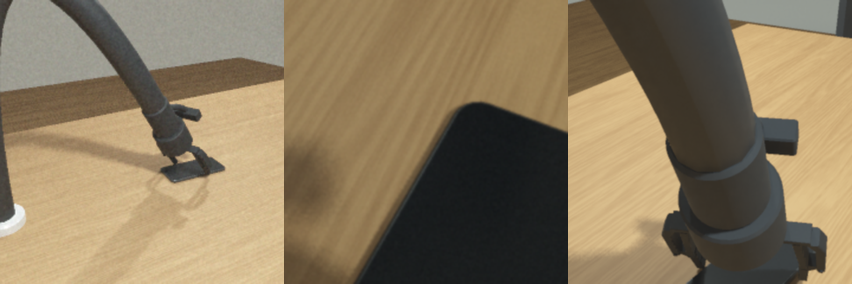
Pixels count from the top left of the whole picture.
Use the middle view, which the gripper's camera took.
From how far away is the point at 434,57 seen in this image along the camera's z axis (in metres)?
0.208

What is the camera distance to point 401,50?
0.694ft

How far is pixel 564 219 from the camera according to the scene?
154 mm

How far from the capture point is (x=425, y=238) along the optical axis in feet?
0.508

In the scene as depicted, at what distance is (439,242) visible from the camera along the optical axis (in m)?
0.154

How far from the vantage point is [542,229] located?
0.153 m

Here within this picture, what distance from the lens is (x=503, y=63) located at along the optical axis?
203mm

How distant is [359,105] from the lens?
19.7 cm

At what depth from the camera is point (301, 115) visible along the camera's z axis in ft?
0.645
